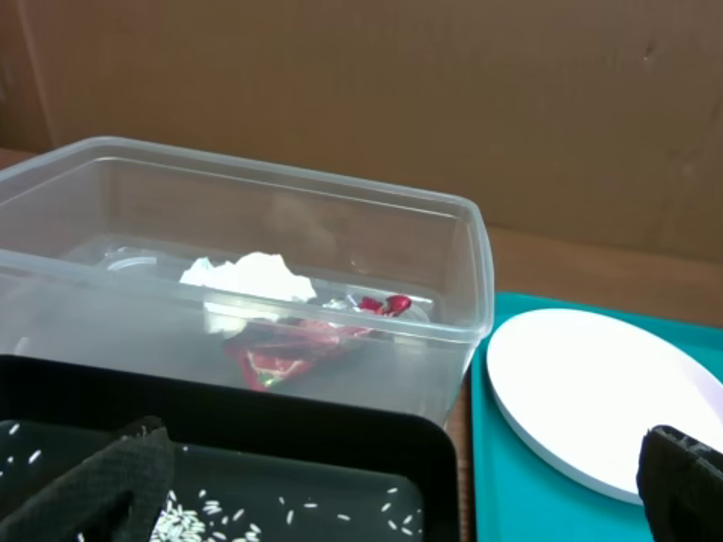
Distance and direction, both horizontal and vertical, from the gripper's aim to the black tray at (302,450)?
0.060 meters left and 0.140 meters down, then it's aligned.

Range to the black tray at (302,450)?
It's about 0.276 meters away.

